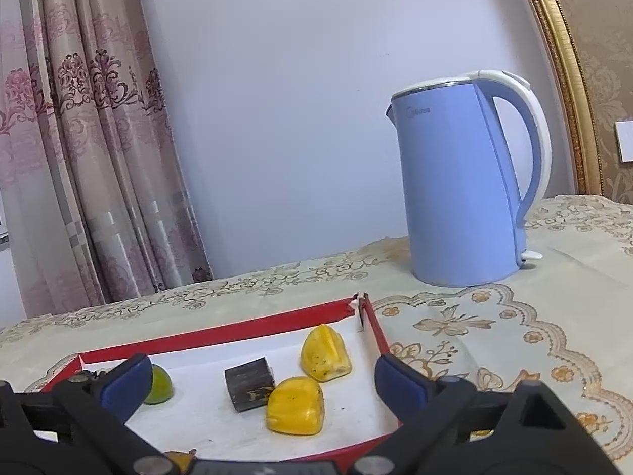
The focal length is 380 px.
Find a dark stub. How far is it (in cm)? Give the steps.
Location: (250, 384)
Edge pixels: (228, 393), (273, 378)
Apparent size = √((273 − 228)² + (393 − 378)²) = 47 px
Physical size ≈ 3.5 cm
Depth = focal length × physical size / apparent size = 380 × 3.5 / 47 = 28.3 cm
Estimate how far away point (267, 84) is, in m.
1.145
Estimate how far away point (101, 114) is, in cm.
103.6
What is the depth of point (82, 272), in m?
0.974
